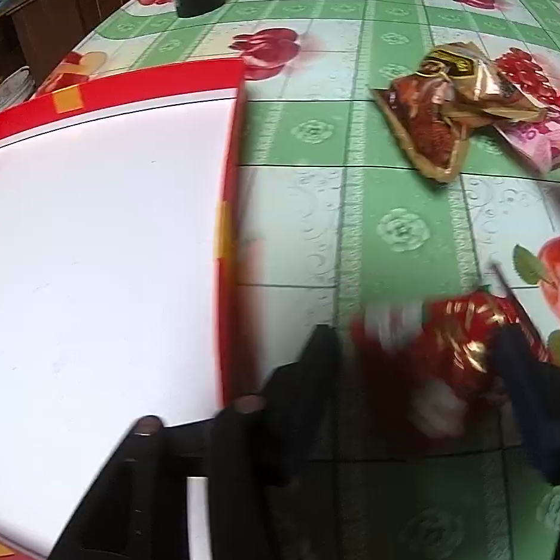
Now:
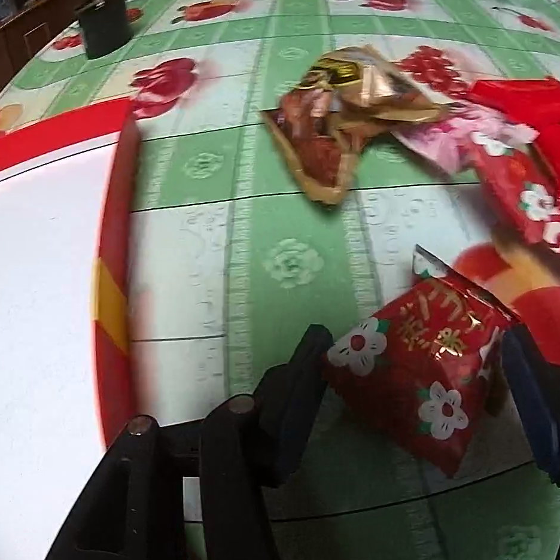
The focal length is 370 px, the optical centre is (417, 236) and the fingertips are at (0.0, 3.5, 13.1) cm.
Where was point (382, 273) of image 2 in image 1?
[480, 250]
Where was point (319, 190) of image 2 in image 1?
[432, 169]
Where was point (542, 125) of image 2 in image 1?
out of view
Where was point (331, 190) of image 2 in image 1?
[443, 171]
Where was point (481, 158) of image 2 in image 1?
out of view
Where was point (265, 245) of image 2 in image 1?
[378, 211]
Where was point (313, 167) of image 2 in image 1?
[427, 147]
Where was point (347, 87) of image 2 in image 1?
[463, 81]
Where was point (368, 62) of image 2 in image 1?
[481, 60]
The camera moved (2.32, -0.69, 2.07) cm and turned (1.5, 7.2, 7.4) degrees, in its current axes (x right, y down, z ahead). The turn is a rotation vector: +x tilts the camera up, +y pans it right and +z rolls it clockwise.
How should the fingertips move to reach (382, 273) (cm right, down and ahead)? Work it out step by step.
In image 1: (480, 250)
Lens distortion: small
With the camera's turn undone = (480, 250) rotated by (-1.5, -7.2, -7.4) degrees = (435, 254)
Parallax in x = 435 - 382 = 53 px
Pixels from centre = 435 - 417 = 18 px
Depth = (focal length × move right - pixels from centre × move ahead) / parallax = (370 × 2.32 - 18 × 2.07) / 53 = (858.4 - 37.26) / 53 = 821.14 / 53 = 15.5 cm
Right of the camera = (x - centre x) × depth / focal length = (382 - 417) × 15.5 / 370 = -1.5 cm
Down from the camera = (y - centre y) × depth / focal length = (273 - 236) × 15.5 / 370 = 1.6 cm
From the fingertips = (right, down, depth) - fingertips = (-1.5, 1.6, 15.5) - (0.0, 3.5, 13.1) = (-1.5, -1.9, 2.4) cm
Between the fingers? no
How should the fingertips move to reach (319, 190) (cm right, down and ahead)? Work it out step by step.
In image 1: (432, 169)
Lens distortion: small
With the camera's turn undone = (432, 169) rotated by (-1.5, -7.2, -7.4) degrees = (377, 180)
Parallax in x = 377 - 319 = 58 px
Pixels from centre = 377 - 417 = -40 px
Depth = (focal length × move right - pixels from centre × move ahead) / parallax = (370 × 2.32 - (-40) × 2.07) / 58 = (858.4 - (-82.8)) / 58 = 941.2 / 58 = 16.2 cm
Right of the camera = (x - centre x) × depth / focal length = (319 - 417) × 16.2 / 370 = -4.3 cm
Down from the camera = (y - centre y) × depth / focal length = (190 - 236) × 16.2 / 370 = -2.0 cm
From the fingertips = (right, down, depth) - fingertips = (-4.3, -2.0, 16.2) - (0.0, 3.5, 13.1) = (-4.3, -5.5, 3.1) cm
Between the fingers? no
